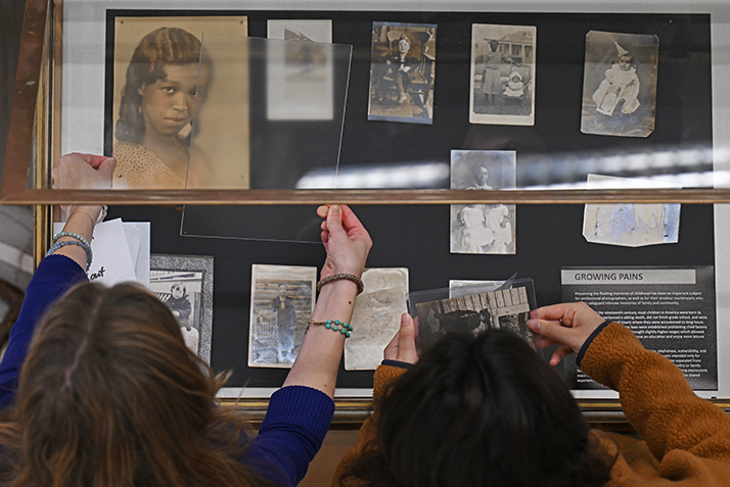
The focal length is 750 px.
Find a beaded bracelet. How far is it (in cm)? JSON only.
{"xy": [73, 243], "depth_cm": 101.0}
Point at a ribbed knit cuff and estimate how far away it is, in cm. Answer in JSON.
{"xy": [298, 404], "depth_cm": 90.8}
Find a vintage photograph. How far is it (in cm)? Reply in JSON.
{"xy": [173, 102], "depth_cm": 107.5}
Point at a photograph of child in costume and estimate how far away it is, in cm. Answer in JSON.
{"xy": [620, 84], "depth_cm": 107.4}
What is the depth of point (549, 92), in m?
1.080
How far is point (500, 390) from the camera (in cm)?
74.4
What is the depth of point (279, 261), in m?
1.111
